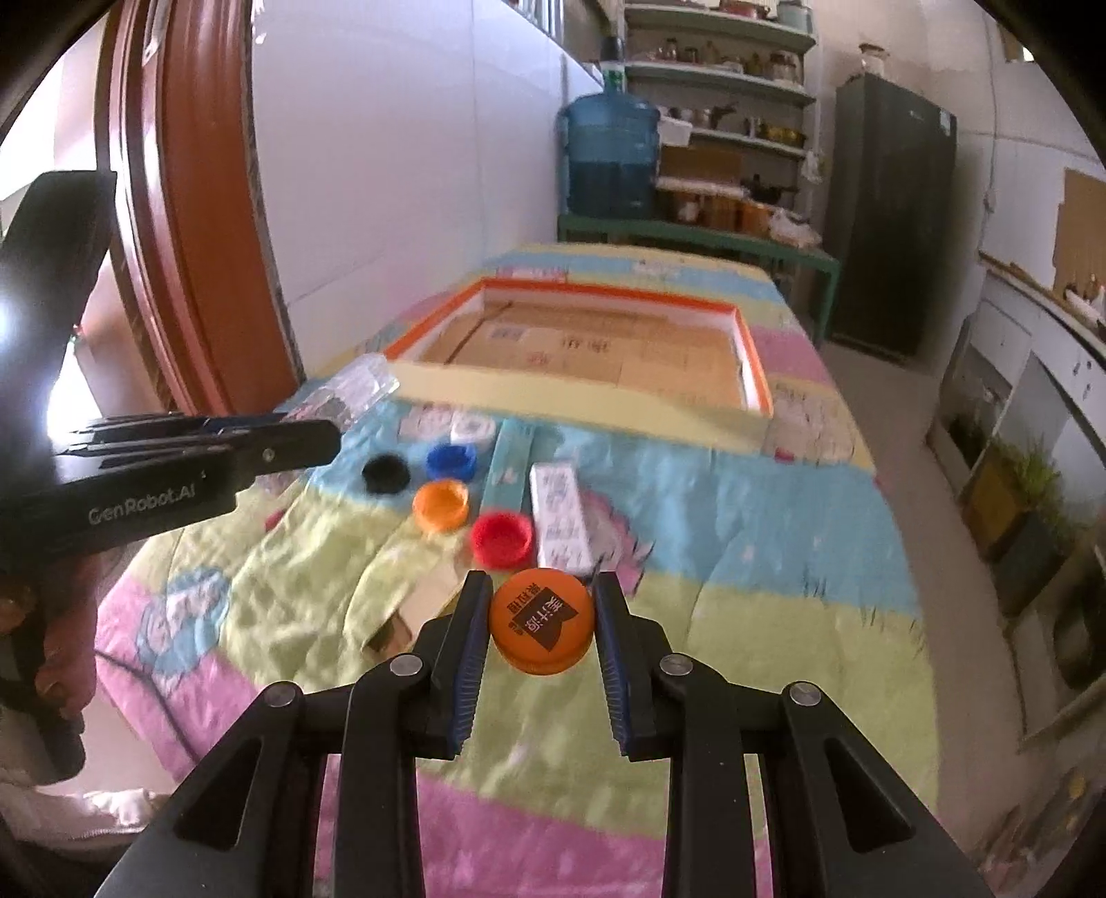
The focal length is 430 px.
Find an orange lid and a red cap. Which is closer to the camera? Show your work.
Orange lid: at (540, 619), depth ≈ 10.9 cm
Red cap: at (503, 538), depth ≈ 21.6 cm
Depths: 10.9 < 21.6
Answer: orange lid
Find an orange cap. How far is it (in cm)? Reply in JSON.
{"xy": [441, 503], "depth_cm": 23.2}
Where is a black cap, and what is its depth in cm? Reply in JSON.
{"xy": [387, 473], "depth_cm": 25.0}
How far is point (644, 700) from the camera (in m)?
0.07
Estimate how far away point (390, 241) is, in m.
0.44
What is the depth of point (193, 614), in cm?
17.3
